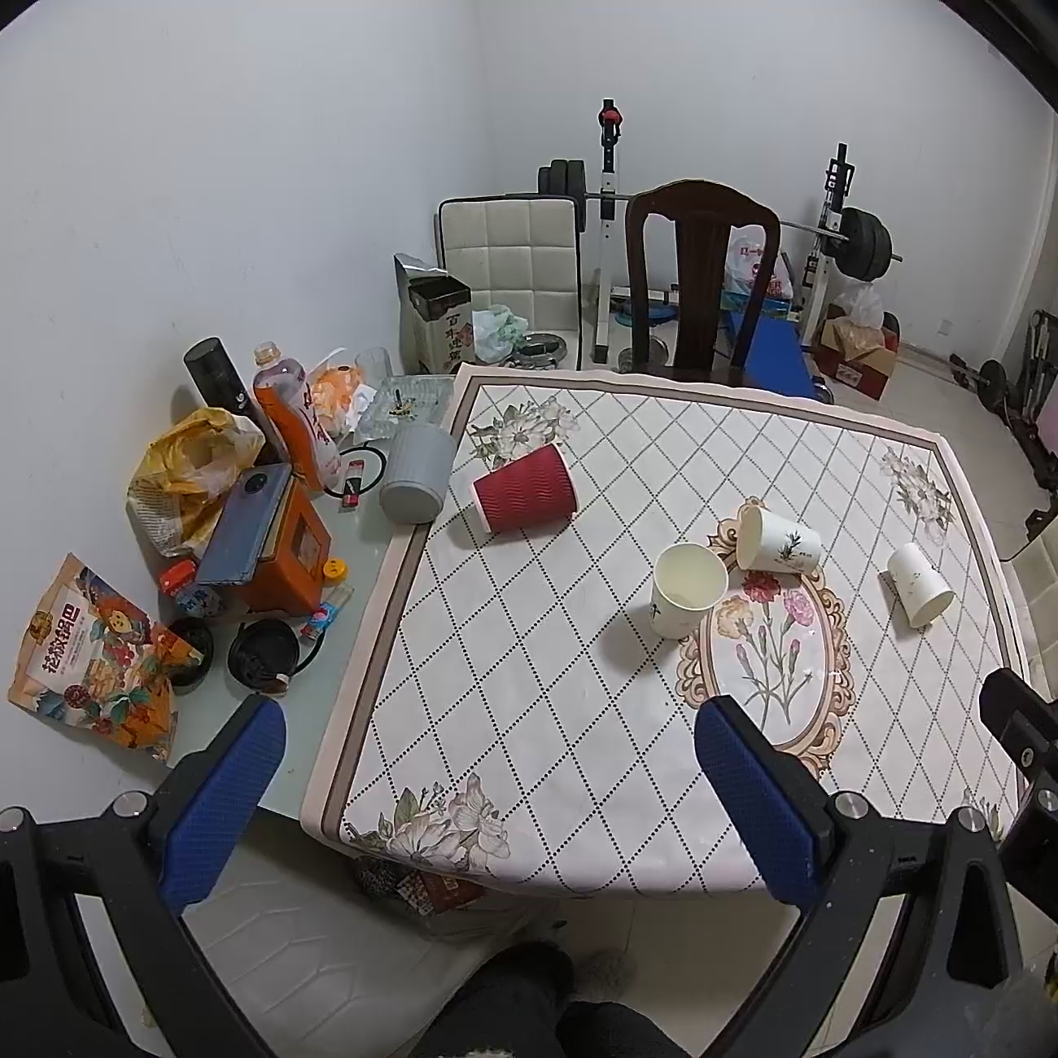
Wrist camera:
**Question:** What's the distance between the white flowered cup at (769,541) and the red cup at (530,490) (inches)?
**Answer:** Somewhere around 10.9 inches.

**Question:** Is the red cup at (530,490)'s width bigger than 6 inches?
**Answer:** No.

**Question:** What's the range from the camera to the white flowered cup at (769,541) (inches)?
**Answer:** It's 19.2 inches away.

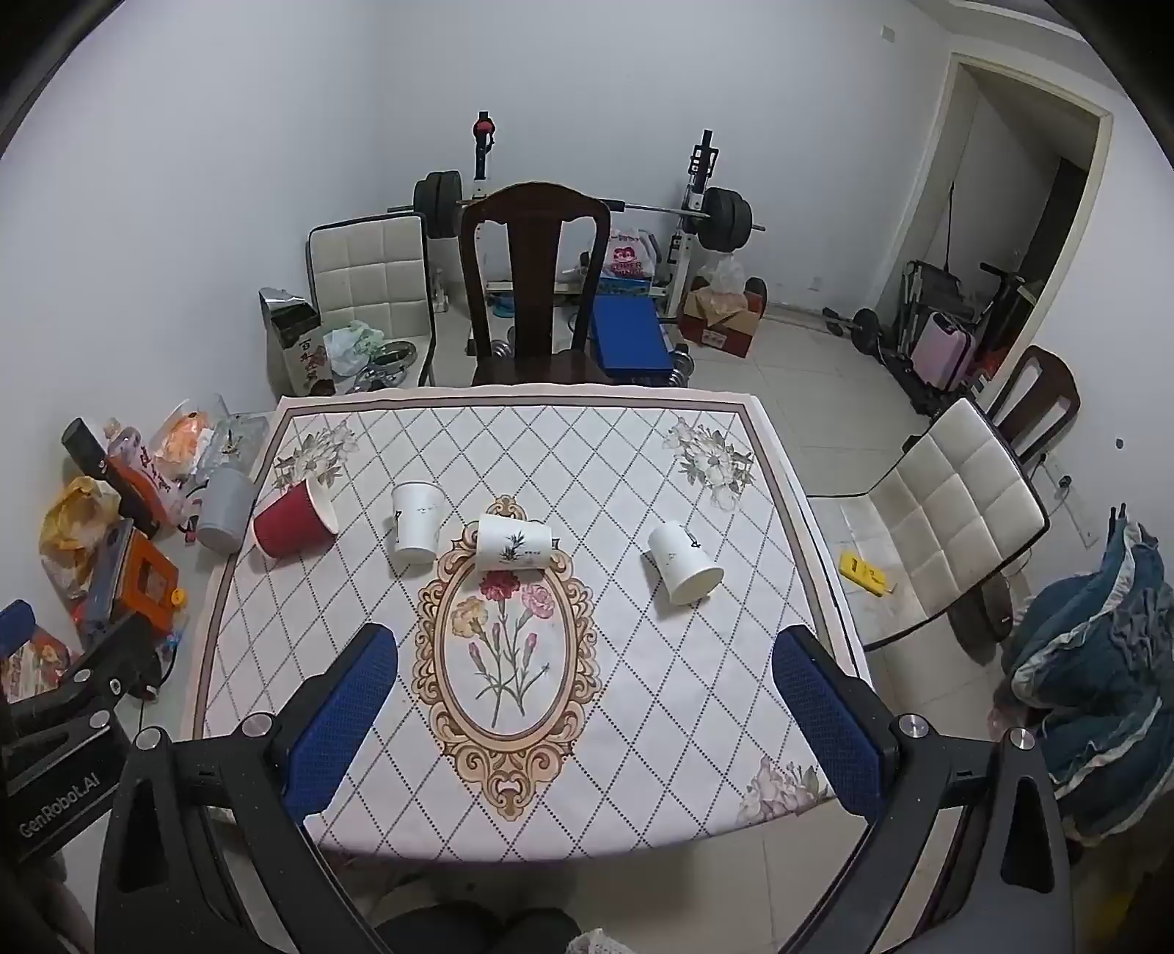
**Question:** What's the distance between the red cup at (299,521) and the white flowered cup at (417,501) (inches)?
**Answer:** Somewhere around 6.6 inches.

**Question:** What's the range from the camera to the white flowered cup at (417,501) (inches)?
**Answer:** It's 21.6 inches away.

